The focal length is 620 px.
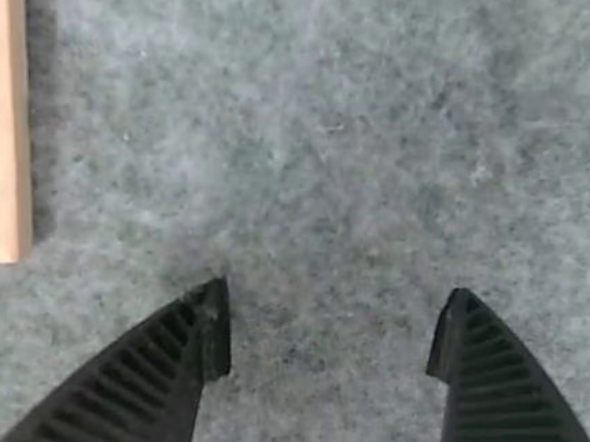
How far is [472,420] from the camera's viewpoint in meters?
0.09

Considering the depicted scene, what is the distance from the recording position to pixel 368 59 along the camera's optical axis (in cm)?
11.9

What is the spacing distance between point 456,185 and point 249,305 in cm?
4.8

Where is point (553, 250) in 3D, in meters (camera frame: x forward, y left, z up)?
(0.132, -0.053, -0.006)

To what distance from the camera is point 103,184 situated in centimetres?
11.8

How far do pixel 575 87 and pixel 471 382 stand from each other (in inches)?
2.49

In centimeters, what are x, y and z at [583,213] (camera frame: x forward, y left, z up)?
(13.1, -5.8, 0.2)

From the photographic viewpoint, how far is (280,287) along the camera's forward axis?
125mm

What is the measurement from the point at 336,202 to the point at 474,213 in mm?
28

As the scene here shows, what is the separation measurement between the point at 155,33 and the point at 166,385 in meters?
0.06

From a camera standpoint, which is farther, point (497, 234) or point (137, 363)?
point (497, 234)

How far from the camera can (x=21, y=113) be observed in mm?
111

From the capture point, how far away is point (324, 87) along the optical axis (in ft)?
0.39

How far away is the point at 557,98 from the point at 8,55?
10.3 cm

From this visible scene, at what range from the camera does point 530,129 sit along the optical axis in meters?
0.13

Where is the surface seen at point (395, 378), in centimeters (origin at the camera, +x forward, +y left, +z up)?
(13.3, -2.1, -3.3)

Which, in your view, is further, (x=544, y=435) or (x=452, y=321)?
(x=452, y=321)

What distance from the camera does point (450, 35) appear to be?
0.12m

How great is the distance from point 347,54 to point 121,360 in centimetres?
6.8

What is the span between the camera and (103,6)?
0.11 m
